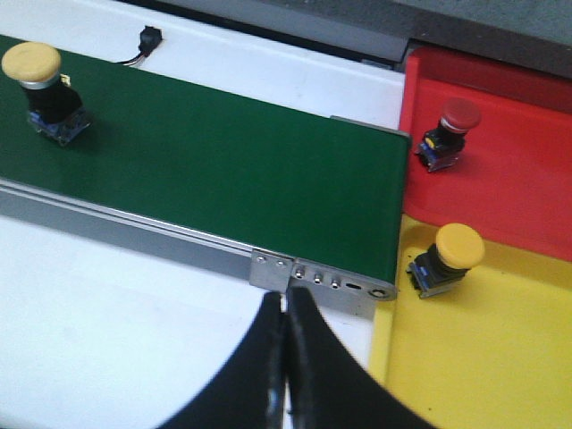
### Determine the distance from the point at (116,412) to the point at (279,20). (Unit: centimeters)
The distance is about 45.5 centimeters.

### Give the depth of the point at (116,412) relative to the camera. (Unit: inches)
The point at (116,412) sits about 12.9 inches away.

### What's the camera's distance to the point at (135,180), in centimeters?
35.3 centimeters, roughly.

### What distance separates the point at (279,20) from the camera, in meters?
The camera is 0.547 meters from the point at (279,20).

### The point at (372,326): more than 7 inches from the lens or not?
Yes.

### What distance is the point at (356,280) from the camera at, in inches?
12.9 inches.

